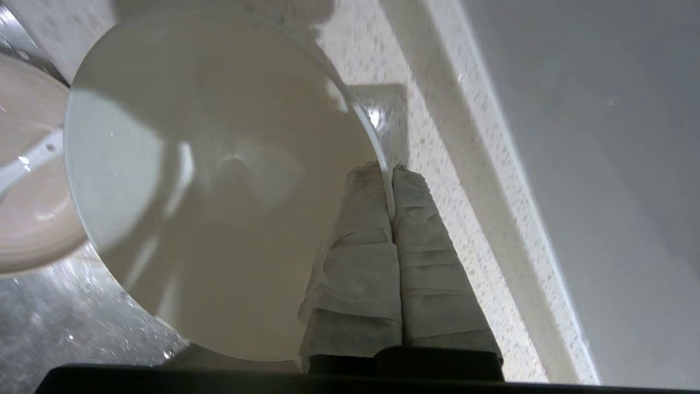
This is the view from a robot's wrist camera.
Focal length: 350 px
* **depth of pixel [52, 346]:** 0.367 m
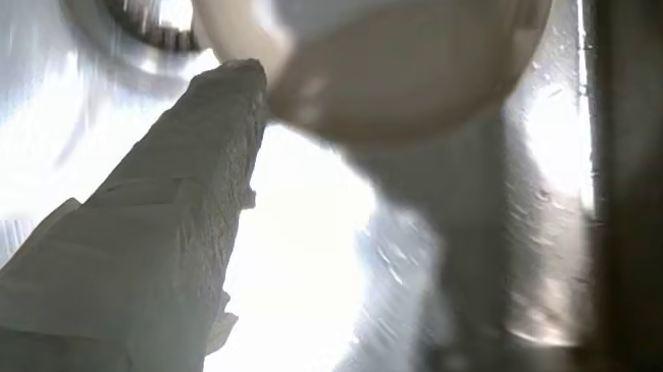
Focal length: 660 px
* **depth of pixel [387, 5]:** 0.378 m
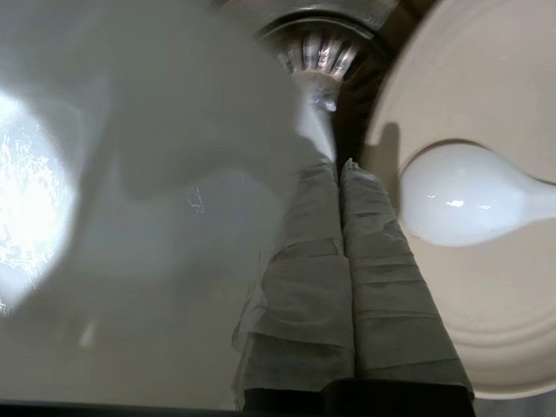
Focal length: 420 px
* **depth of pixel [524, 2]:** 0.165 m
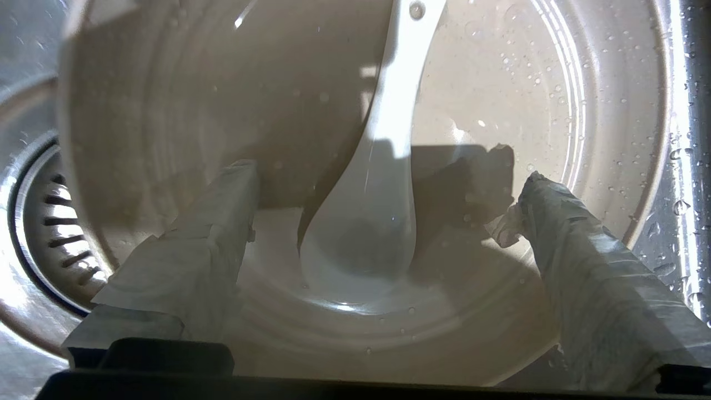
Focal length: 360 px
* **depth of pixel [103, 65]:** 0.116 m
